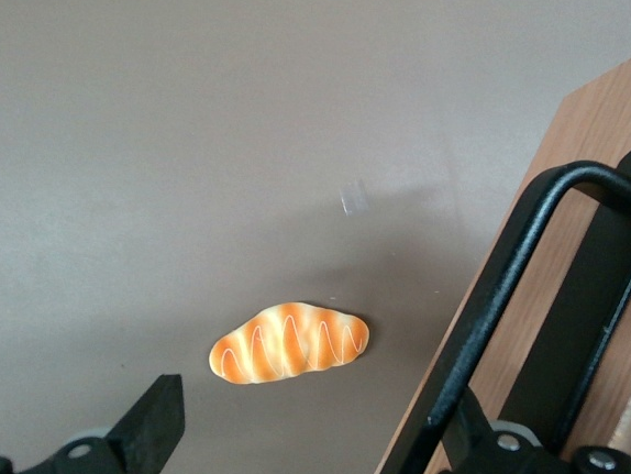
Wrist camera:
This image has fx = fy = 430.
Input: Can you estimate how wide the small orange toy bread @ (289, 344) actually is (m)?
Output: 0.061
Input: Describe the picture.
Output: An orange toy bread with white squiggly lines lies on a plain grey surface, near a wood-grain panel with a black handle, with black gripper parts at the bottom edge.
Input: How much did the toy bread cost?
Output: Can't tell from the photo.
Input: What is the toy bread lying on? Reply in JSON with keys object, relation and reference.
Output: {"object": "toy bread", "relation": "on", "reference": "grey surface"}
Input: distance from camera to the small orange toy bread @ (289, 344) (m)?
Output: 0.361
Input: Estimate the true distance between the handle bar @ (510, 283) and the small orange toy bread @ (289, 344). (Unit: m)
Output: 0.271
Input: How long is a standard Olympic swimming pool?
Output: 50 metres
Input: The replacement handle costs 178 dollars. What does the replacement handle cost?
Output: The replacement handle costs 178 dollars.
